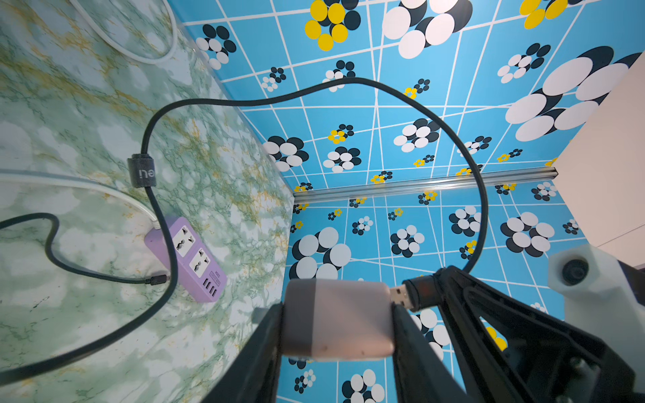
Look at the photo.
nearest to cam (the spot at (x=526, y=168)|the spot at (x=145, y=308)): spot at (x=145, y=308)
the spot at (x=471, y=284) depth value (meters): 0.130
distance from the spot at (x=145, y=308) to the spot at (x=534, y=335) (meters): 0.421
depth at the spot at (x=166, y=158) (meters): 0.364
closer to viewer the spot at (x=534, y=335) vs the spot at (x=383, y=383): spot at (x=534, y=335)
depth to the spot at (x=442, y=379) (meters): 0.056
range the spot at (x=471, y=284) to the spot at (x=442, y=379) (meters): 0.091
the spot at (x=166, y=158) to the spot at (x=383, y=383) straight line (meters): 0.741
